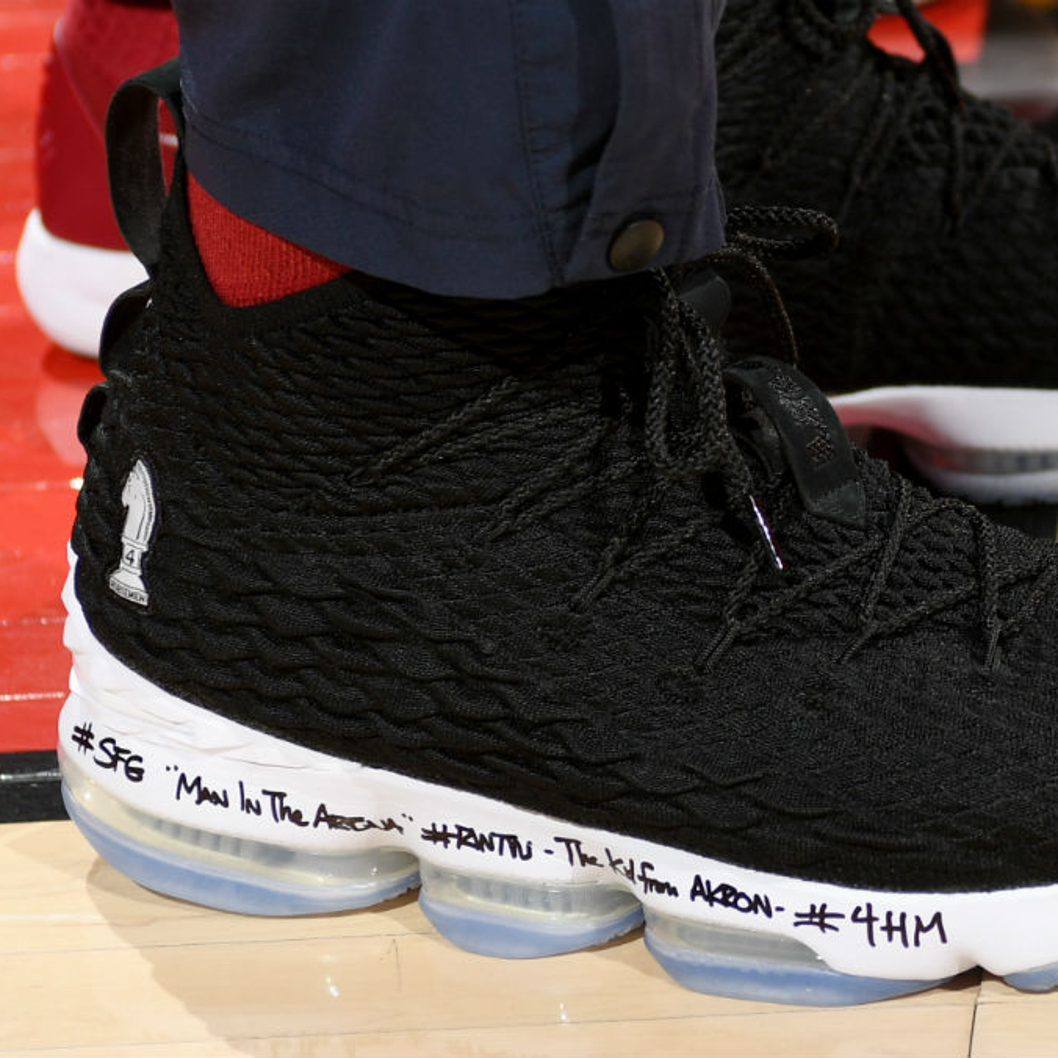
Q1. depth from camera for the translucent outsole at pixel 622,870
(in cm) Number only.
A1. 66.4

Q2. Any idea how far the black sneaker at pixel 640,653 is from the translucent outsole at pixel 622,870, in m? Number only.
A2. 0.056

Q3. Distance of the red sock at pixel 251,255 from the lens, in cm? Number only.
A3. 63.7

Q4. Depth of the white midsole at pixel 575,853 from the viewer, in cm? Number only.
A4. 66.7

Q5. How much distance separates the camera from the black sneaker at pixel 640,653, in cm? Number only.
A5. 64.8

